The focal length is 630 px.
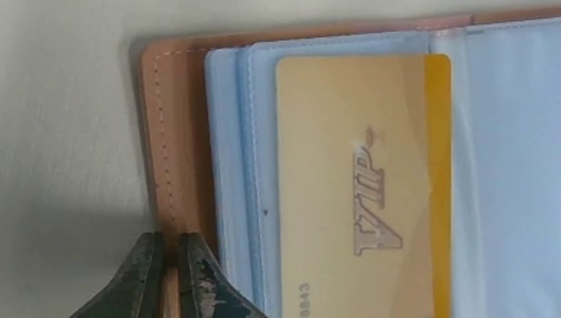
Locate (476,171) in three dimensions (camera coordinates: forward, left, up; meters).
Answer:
(0.179, -0.052, -0.003)

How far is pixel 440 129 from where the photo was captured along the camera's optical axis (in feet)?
0.552

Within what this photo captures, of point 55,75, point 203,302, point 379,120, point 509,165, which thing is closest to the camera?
point 203,302

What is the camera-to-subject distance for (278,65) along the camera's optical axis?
14.4cm

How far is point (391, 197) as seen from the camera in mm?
162

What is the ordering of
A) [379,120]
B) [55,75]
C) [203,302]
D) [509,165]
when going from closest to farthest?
[203,302] < [55,75] < [379,120] < [509,165]

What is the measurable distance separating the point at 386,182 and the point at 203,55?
55mm

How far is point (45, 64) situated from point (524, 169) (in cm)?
13.3

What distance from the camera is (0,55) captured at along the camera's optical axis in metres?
0.130

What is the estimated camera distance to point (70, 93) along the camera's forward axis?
5.42 inches

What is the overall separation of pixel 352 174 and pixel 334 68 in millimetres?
26

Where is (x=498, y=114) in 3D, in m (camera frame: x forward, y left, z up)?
(0.181, -0.058, 0.012)

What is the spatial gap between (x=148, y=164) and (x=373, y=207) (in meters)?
0.056

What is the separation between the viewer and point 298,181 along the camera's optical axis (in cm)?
14.8

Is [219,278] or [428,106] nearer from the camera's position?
[219,278]

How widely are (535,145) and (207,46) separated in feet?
0.323

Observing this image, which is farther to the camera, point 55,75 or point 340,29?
point 340,29

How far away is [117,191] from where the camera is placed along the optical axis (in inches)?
5.69

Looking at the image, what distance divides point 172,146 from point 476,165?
0.276 ft

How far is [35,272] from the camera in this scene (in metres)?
0.135

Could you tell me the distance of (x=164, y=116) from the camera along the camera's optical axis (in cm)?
14.6

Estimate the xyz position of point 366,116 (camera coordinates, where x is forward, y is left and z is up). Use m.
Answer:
(0.156, -0.020, 0.010)

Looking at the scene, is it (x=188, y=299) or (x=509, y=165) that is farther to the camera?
(x=509, y=165)
